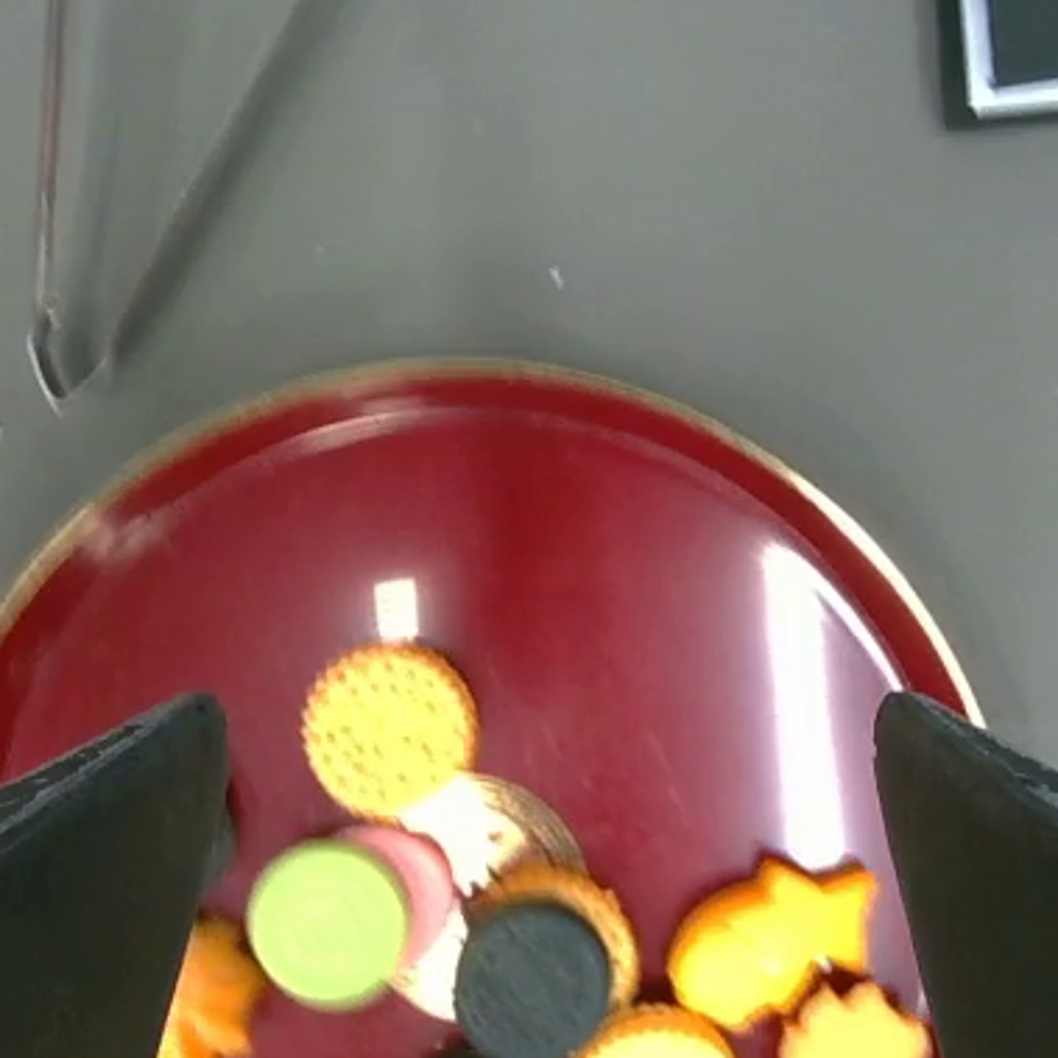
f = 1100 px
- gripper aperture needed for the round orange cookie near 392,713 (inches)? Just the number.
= 1.9
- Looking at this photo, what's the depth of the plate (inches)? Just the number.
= 12.5
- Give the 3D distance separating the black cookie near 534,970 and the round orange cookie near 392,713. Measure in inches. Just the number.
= 3.2
